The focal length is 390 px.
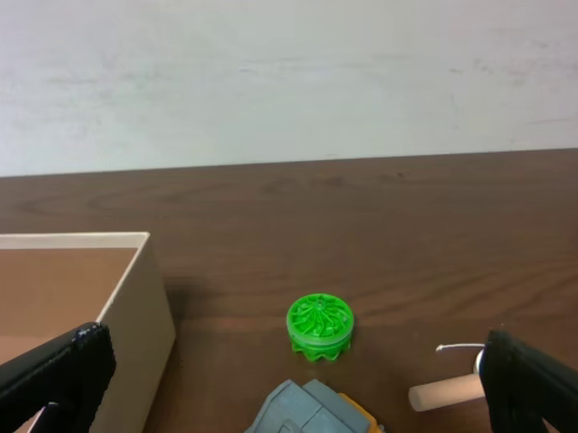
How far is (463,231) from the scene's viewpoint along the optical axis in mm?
437

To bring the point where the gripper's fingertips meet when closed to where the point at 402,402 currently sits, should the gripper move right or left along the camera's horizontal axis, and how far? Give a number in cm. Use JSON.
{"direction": "right", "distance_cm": 7.6}

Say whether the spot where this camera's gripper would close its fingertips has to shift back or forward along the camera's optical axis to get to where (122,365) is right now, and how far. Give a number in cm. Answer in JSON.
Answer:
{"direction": "forward", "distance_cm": 12.9}

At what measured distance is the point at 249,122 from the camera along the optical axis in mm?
583

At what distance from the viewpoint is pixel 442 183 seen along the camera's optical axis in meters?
0.54

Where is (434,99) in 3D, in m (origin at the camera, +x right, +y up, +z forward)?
(0.216, 0.174, 0.576)

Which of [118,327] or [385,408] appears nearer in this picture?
[118,327]

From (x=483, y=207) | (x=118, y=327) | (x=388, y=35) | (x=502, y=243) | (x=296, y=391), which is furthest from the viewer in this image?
(x=388, y=35)

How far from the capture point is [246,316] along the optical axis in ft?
1.10

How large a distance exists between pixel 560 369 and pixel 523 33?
60.9cm

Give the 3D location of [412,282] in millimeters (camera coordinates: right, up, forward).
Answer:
(116, -62, 366)

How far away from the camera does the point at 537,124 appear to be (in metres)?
0.60

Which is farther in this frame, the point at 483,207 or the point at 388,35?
the point at 388,35

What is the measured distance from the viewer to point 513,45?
1.780 feet

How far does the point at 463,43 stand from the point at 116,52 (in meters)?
0.48

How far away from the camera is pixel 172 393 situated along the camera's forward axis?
27.6cm

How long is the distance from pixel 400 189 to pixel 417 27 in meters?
0.22

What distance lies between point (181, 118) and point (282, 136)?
15.2 centimetres

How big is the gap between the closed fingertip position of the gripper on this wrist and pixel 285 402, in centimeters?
10.3

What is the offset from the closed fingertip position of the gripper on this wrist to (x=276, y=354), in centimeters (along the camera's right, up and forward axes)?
(-1.0, -7.2, 20.7)

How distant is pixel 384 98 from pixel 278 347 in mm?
412

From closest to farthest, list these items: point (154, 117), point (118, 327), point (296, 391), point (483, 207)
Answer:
point (296, 391) < point (118, 327) < point (483, 207) < point (154, 117)

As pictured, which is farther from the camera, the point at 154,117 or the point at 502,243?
the point at 154,117

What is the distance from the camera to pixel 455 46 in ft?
1.77

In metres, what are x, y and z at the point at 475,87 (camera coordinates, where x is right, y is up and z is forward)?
(0.275, 0.191, 0.571)

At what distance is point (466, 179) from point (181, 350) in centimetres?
44.1

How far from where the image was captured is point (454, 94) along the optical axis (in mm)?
575
